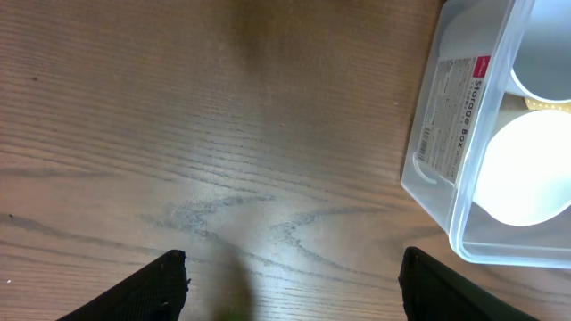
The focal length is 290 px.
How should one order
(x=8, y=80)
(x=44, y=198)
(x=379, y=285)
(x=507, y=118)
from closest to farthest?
(x=507, y=118)
(x=8, y=80)
(x=44, y=198)
(x=379, y=285)

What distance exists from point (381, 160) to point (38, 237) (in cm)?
31.4

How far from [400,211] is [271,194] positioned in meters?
0.127

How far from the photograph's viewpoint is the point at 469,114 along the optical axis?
0.178m

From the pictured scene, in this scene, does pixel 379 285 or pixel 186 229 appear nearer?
pixel 186 229

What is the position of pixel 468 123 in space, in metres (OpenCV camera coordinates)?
(0.112, -0.023, 0.177)

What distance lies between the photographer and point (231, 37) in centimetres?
22.2

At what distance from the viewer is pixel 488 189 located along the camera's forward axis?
182mm

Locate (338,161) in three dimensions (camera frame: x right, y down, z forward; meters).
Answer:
(0.046, 0.000, 0.261)

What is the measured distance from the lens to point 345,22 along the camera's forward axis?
0.227 meters

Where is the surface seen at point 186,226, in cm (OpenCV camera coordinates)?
(-9.2, 6.0, 26.5)

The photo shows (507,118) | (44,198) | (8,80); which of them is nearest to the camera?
(507,118)

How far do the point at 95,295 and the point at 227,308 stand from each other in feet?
0.415

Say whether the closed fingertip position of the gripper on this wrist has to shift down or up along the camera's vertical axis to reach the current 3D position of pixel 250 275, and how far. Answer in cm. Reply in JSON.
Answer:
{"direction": "down", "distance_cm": 8.0}

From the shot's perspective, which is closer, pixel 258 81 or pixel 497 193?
pixel 497 193

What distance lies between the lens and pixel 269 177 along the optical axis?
0.259 meters

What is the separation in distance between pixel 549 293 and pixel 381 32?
0.359 metres

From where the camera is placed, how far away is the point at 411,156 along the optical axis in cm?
25.9

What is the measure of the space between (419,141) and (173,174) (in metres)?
0.213

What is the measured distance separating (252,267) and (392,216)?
14.6 cm

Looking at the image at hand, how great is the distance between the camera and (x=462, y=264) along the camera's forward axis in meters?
0.309

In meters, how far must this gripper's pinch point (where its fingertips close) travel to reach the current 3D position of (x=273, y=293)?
0.226

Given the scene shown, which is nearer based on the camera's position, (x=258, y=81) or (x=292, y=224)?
(x=258, y=81)

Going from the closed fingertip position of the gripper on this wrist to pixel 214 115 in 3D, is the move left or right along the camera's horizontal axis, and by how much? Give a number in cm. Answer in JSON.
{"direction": "left", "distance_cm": 5.9}

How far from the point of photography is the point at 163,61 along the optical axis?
22.3 cm

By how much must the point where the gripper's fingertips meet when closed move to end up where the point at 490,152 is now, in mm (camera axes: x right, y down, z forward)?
(125, -39, 81)

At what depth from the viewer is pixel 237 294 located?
29.2 cm
